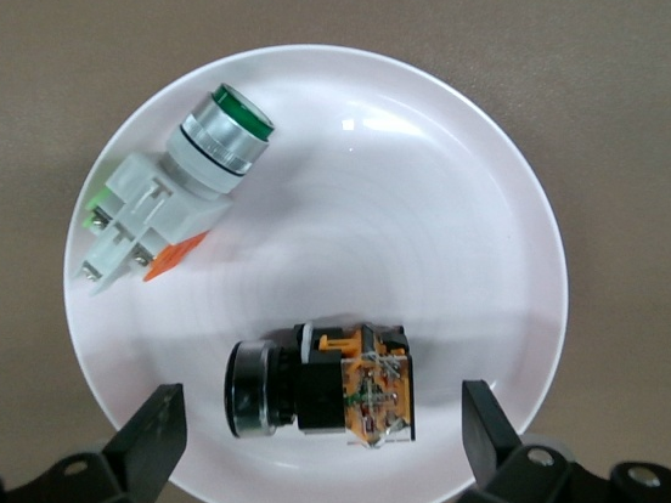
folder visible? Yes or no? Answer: no
